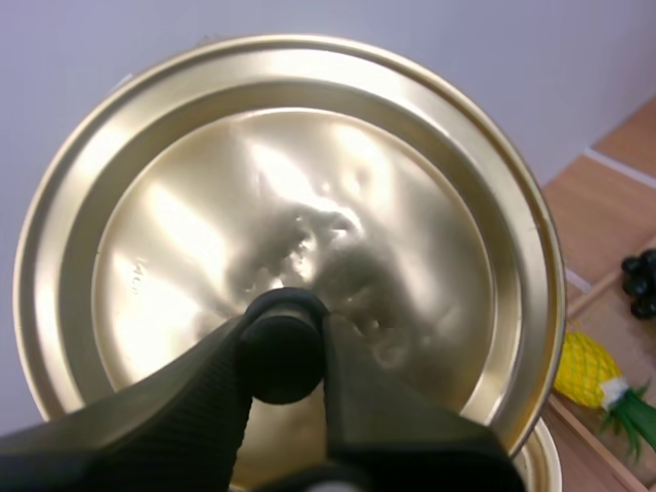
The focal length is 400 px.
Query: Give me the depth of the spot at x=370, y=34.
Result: about 297 mm
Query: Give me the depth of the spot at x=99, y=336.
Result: about 152 mm
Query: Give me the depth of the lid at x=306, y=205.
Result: about 151 mm
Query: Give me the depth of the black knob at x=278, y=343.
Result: about 109 mm
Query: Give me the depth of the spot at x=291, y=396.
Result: about 112 mm
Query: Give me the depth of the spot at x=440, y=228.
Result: about 153 mm
